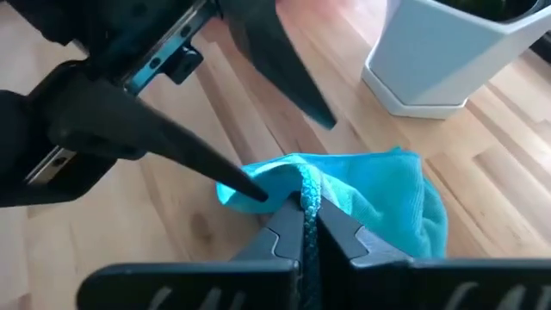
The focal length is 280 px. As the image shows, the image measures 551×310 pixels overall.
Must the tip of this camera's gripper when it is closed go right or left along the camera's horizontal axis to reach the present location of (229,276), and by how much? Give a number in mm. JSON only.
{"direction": "left", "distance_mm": 17}

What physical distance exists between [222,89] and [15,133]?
0.817 feet

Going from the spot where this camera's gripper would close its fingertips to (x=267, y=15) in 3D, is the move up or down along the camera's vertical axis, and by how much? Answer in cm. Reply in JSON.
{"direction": "up", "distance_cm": 7.5}

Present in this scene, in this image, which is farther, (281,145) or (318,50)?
(318,50)

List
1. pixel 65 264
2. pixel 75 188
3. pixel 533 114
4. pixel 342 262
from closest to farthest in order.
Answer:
pixel 342 262 < pixel 75 188 < pixel 65 264 < pixel 533 114

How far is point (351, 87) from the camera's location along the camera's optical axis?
1.114ft

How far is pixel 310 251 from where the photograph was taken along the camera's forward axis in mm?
87

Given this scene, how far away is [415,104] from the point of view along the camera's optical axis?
0.980 feet

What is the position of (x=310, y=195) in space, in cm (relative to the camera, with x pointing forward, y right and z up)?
(9.4, 1.0, -1.3)

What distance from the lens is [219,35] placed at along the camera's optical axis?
1.223 ft

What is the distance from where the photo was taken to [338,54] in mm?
360

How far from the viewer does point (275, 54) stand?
0.376 ft

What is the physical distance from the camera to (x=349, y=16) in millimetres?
388

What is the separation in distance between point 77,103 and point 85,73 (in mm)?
14

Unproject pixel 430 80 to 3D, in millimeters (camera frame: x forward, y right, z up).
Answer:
(258, 139, 71)

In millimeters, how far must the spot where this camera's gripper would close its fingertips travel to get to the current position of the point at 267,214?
171

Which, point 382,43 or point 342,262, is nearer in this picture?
point 342,262

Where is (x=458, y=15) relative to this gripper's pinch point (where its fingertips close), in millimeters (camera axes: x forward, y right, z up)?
(89, 117, 119)

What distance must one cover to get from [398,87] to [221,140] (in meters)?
0.20

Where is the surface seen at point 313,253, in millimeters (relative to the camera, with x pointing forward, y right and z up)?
(86, 10, -30)

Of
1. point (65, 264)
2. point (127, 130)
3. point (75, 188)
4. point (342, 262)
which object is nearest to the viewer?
point (342, 262)

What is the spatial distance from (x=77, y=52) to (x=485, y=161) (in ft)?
1.67

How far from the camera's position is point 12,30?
1.223 feet

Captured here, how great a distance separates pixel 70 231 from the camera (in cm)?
26.7

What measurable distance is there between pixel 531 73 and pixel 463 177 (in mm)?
185

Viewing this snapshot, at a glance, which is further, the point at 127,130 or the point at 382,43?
the point at 382,43

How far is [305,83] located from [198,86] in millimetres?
250
